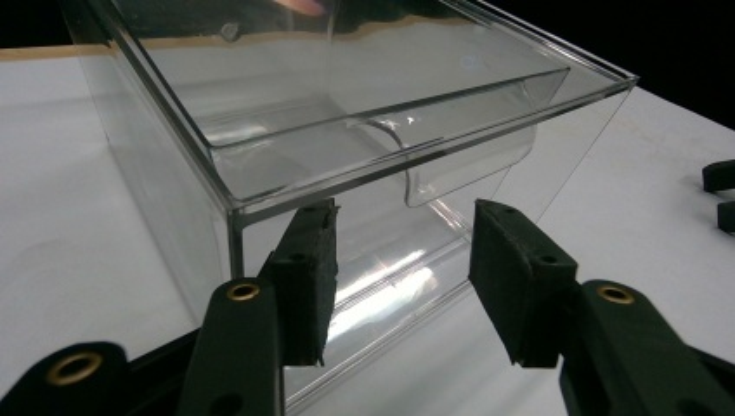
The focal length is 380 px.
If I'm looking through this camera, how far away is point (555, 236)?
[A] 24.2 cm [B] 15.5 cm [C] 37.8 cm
[A]
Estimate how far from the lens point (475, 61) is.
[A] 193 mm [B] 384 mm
[A]
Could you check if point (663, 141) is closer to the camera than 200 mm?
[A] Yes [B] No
[B]
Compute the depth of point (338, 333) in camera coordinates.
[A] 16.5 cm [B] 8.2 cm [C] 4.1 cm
[A]
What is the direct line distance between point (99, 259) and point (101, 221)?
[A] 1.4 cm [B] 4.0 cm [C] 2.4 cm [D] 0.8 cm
[C]
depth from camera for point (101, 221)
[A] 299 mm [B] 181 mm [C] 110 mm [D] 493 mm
[B]
